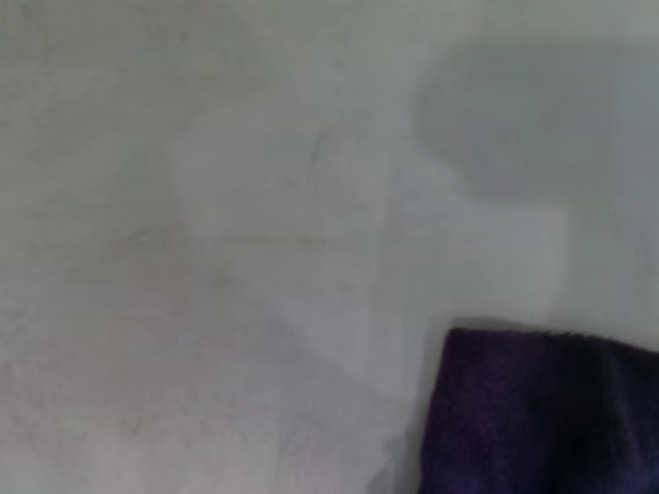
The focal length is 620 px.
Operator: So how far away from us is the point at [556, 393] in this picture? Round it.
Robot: 23 centimeters.
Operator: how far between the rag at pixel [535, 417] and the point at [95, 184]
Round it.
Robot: 18 centimeters.
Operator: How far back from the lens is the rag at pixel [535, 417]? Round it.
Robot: 22 centimeters.
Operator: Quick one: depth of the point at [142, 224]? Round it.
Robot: 23 centimeters.
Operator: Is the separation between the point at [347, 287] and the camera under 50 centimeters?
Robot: Yep.
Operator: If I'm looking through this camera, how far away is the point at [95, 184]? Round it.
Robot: 23 centimeters.
